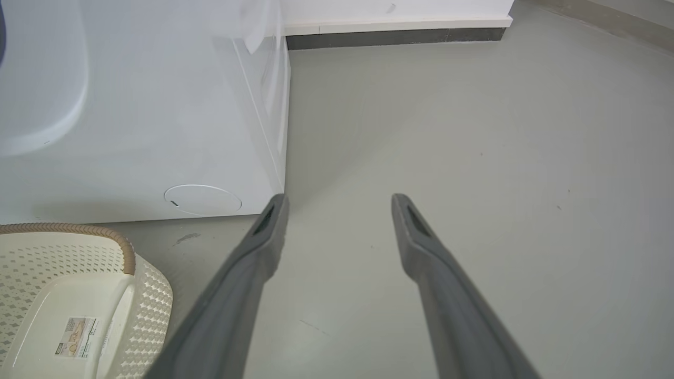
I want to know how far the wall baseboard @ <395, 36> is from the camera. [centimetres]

~77.7 centimeters

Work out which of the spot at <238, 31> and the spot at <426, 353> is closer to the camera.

the spot at <238, 31>

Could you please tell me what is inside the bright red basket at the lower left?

The basket is cream, not red.

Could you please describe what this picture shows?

Two dark gripper fingers reach over a smooth grey floor, with a white front-loading appliance and a cream plastic basket on the left.

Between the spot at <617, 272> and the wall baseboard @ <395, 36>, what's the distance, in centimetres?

~76.0 centimeters

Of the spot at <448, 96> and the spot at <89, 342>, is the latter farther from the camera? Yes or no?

no

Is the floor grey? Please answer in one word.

Yes

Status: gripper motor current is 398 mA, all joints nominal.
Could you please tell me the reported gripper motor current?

The gripper motor current is 398 mA.

